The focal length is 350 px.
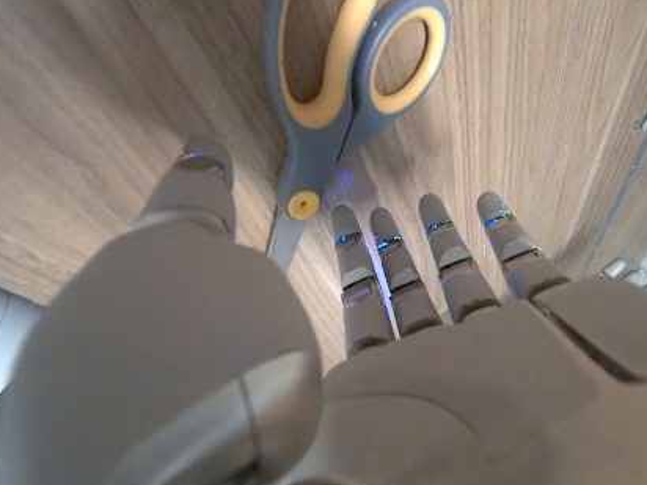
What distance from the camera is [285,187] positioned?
17.7 centimetres

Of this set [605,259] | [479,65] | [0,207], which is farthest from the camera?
[605,259]

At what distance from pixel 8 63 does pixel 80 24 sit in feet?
0.08

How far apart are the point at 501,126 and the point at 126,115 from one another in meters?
0.22

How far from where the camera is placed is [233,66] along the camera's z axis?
142 millimetres

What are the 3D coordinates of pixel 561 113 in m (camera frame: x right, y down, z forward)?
(0.184, -0.091, 0.244)

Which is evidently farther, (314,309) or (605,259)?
(605,259)

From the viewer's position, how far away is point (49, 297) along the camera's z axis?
18.1 centimetres

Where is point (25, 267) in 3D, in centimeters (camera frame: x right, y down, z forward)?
(-12.2, 1.0, 16.6)

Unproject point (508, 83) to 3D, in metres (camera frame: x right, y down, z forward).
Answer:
(0.117, -0.092, 0.204)

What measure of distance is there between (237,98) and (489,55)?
13.8 cm

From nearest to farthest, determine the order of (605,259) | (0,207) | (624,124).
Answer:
(0,207)
(624,124)
(605,259)

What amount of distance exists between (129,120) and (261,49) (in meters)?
0.06

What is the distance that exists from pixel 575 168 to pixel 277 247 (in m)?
0.30

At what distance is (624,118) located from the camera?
0.29 metres

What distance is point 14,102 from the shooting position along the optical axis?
5.00 inches

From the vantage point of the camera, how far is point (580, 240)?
0.45 meters

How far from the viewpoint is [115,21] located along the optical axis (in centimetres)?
12.1

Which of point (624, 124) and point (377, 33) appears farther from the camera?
point (624, 124)

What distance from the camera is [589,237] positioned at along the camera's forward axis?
46.1 cm

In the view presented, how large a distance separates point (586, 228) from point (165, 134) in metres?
0.51

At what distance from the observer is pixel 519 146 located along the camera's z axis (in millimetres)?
249

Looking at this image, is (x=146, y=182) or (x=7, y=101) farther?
(x=146, y=182)
